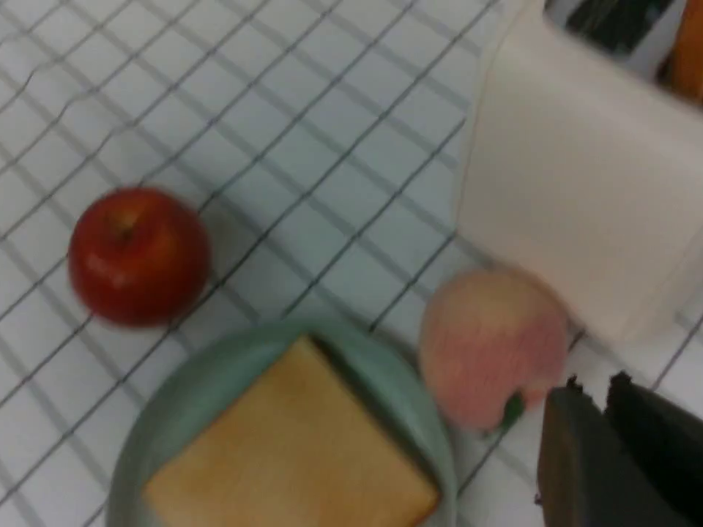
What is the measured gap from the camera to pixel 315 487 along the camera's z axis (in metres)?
0.340

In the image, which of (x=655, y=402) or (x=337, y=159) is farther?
(x=337, y=159)

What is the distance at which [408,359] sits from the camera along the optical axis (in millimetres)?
397

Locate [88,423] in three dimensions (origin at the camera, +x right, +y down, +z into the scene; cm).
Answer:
(-16.0, 9.8, 40.2)

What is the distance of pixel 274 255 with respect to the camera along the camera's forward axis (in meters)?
0.439

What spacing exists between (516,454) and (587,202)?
152 millimetres

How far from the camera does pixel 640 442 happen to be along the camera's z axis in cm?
9.2

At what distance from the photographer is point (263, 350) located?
407mm

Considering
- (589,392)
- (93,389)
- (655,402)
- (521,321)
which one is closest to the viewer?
(655,402)

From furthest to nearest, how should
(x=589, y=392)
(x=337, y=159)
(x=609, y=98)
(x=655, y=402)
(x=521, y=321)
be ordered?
(x=337, y=159), (x=589, y=392), (x=521, y=321), (x=609, y=98), (x=655, y=402)

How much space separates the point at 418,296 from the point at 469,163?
0.104 meters

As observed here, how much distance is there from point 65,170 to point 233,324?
0.185 m

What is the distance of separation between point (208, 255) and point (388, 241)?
0.382ft

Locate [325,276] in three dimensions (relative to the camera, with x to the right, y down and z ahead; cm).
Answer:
(-1.7, 0.8, 42.9)

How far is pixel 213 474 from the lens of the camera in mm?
349

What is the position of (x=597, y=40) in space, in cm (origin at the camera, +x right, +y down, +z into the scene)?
(10.2, -9.2, 28.1)

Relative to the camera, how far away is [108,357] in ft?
1.378

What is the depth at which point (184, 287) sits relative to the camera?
391 mm

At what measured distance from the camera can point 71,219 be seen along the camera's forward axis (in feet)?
1.536

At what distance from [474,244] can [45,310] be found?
0.287 m

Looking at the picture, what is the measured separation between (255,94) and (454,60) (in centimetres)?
14.9

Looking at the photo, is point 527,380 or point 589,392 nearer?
point 527,380

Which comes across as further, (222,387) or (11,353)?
(11,353)
